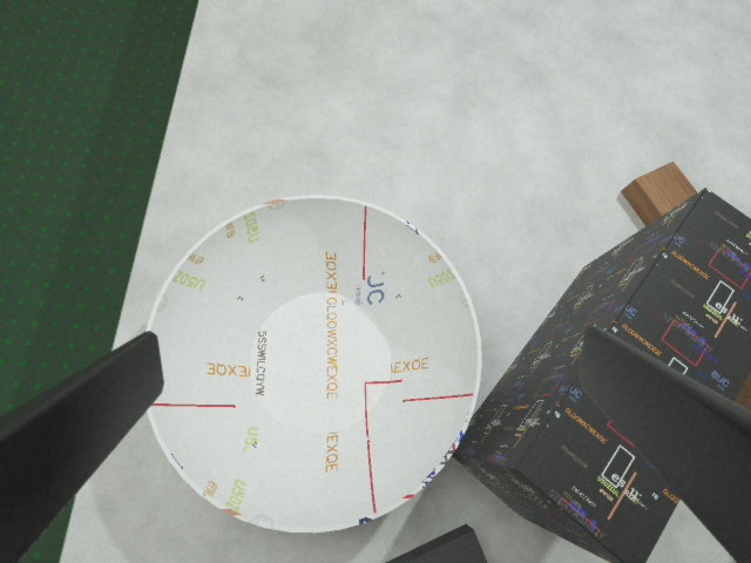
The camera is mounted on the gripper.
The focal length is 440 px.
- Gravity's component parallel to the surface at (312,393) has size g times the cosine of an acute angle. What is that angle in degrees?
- 90 deg
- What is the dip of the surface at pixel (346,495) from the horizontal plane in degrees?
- 58 deg
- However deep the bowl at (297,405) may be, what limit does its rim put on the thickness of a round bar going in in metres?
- 0.204 m
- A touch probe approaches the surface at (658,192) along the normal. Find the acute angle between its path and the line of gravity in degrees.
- 0 deg
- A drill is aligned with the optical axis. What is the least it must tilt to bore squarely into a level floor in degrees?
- 18 deg
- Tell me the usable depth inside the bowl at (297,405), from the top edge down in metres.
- 0.068 m
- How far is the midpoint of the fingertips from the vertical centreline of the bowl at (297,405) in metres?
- 0.040 m
